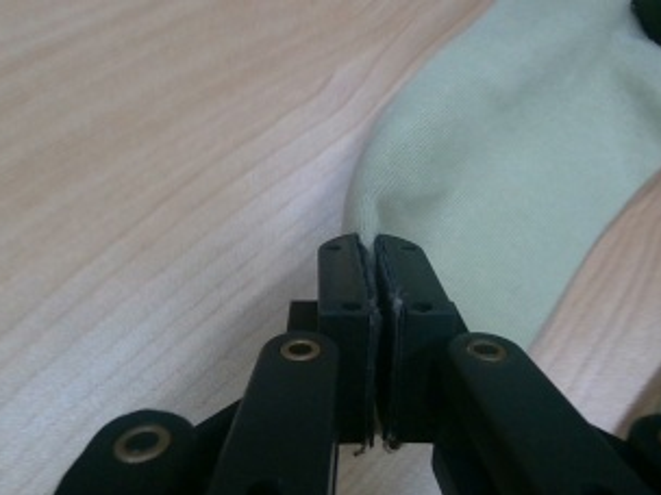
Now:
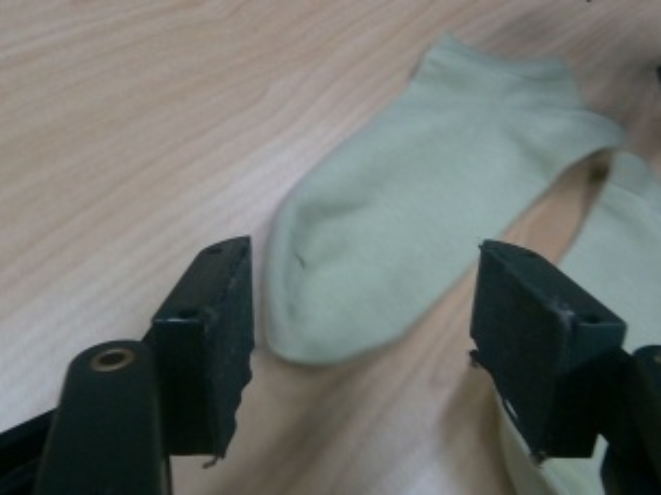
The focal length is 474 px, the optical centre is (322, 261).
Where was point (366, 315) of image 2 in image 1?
hidden
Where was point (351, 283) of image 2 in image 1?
hidden
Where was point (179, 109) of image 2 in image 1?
[227, 105]
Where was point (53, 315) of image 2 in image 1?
[84, 378]
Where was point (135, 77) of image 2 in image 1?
[174, 66]
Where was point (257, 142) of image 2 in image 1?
[322, 144]
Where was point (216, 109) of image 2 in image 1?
[271, 104]
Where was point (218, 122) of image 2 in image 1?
[274, 120]
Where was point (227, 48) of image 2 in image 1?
[281, 25]
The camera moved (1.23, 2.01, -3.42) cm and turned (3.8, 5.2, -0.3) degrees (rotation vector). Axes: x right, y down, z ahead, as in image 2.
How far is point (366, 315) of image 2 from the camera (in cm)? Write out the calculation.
Same point in image 1: hidden, so can't triangulate
Estimated depth ≈ 15.9 cm
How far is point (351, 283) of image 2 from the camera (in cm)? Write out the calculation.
Same point in image 1: hidden, so can't triangulate
Estimated depth ≈ 16.5 cm
